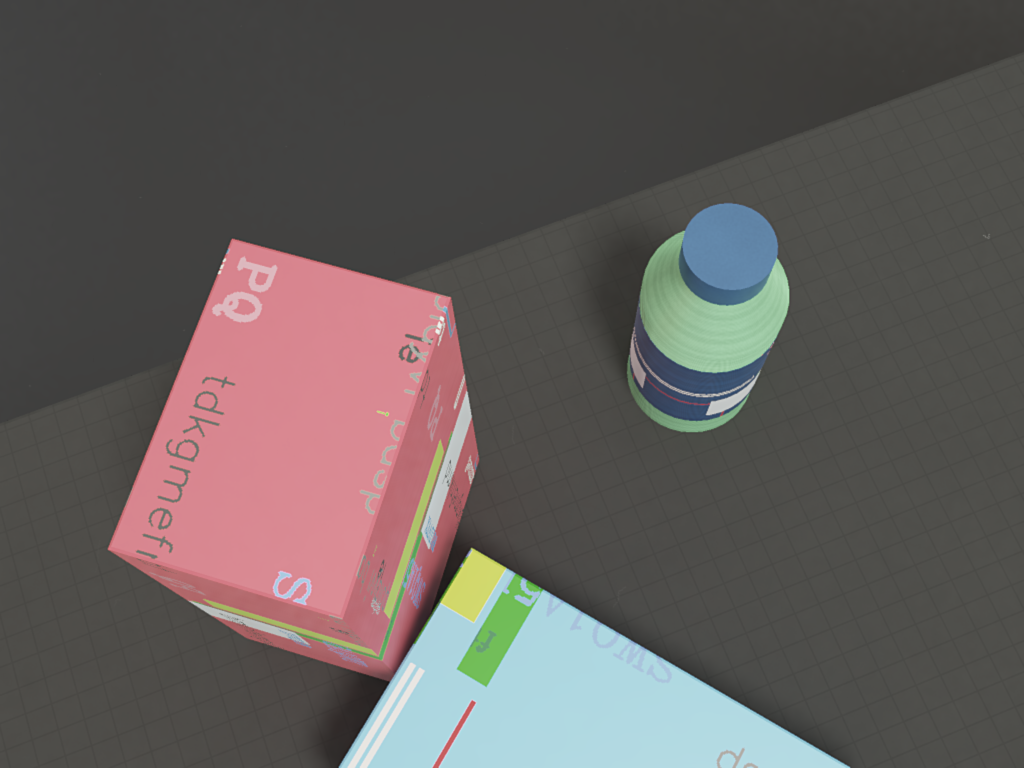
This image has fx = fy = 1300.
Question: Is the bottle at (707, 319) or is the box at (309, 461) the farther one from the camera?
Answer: The bottle

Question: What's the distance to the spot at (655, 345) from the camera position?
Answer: 45.2 cm

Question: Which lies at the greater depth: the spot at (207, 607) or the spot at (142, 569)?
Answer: The spot at (207, 607)

